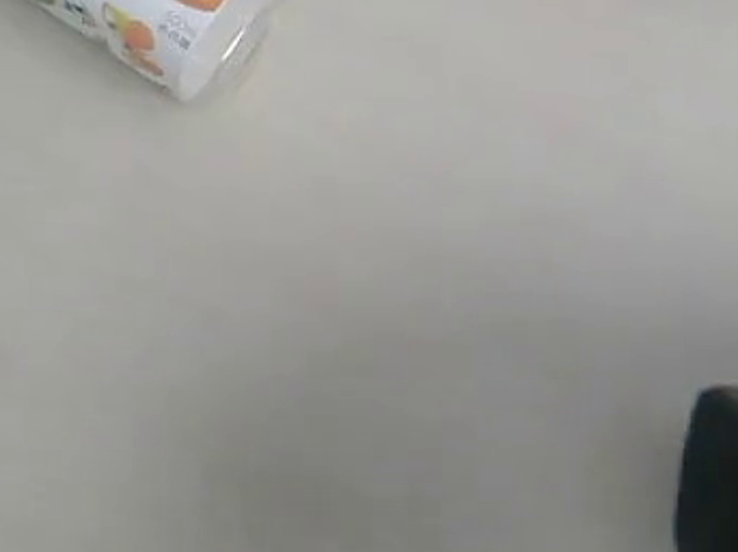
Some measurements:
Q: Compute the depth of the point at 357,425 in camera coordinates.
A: Approx. 43.9 cm
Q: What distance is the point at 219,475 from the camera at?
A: Approx. 43.0 cm
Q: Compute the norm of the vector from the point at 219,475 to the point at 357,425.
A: Approx. 5.9 cm
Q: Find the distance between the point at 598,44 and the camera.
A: Approx. 47.2 cm
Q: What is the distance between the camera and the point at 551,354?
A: Approx. 45.3 cm
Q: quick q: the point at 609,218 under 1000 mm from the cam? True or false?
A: True
